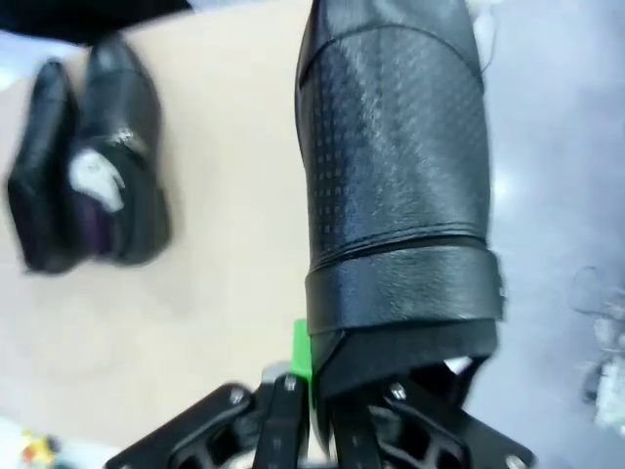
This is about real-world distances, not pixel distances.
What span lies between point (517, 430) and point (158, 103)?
2.005m

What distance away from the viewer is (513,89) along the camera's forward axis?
3.798 feet

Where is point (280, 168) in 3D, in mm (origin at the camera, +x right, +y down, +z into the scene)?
(-32, -75, 360)

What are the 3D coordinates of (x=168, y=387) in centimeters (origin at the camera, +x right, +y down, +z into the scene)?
(-18.8, 19.1, 41.4)

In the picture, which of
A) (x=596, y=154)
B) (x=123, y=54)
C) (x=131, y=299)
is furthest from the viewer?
(x=596, y=154)

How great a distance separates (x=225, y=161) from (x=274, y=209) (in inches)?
2.87

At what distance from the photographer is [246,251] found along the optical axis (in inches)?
14.84

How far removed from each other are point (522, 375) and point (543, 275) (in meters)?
0.494

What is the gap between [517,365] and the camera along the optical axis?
1.369 m

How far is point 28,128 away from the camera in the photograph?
0.937 feet

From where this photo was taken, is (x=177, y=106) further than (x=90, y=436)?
No

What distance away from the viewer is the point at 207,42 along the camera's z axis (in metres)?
0.331

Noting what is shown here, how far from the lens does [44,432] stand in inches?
17.61

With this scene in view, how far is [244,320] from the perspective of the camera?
1.289 ft

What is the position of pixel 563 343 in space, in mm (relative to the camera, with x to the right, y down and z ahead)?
(1207, 488, 1347)

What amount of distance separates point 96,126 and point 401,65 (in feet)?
0.965

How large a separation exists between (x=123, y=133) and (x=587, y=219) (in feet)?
5.546

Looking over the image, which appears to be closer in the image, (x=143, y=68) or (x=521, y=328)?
(x=143, y=68)

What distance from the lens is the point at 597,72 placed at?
1109 mm

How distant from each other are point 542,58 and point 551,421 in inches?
71.18

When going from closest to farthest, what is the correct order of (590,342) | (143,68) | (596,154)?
(143,68) → (596,154) → (590,342)

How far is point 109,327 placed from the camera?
0.399m

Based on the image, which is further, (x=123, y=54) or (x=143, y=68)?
(x=143, y=68)
